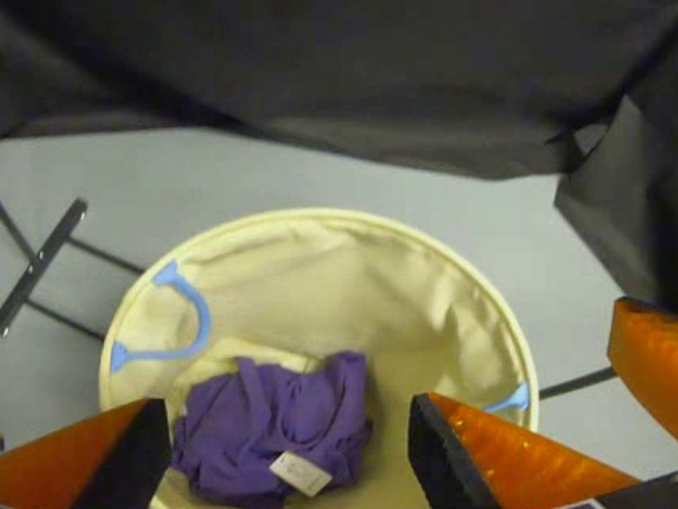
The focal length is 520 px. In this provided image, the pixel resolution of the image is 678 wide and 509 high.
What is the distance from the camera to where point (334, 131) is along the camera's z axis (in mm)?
909

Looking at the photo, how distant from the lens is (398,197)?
39.85 inches

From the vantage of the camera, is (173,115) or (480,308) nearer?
(480,308)

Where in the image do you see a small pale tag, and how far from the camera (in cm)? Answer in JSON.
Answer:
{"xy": [302, 473], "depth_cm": 54.0}

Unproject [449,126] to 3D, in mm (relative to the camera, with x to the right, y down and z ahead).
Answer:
(216, -272, 937)

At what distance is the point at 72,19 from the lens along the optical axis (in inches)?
23.13

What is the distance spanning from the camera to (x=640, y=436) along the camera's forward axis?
3.038 ft

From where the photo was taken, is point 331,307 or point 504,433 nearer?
point 504,433

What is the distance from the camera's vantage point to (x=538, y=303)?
0.99m

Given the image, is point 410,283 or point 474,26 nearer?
point 410,283

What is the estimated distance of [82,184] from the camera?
0.84 meters

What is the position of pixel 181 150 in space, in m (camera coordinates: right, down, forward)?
(-0.303, -0.221, 0.923)

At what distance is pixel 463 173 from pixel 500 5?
478 millimetres

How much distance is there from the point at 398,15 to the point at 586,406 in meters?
0.92

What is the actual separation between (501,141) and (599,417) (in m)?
0.71

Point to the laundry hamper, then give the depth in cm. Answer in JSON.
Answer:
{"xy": [450, 305], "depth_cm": 51.5}

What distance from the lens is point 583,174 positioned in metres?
1.13

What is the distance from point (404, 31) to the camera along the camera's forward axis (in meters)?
0.69

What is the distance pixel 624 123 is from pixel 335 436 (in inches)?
38.22
